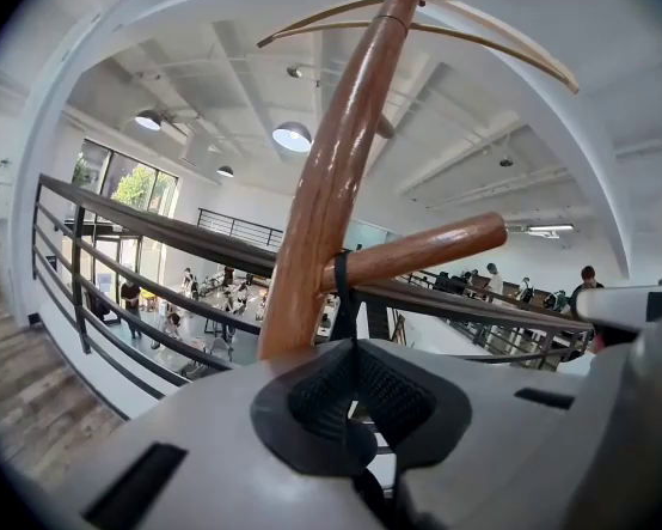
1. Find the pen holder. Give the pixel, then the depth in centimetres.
Can't see any pen holder
2. More than 78 cm between the camera and point (415, 95)? Answer yes or no.
Yes
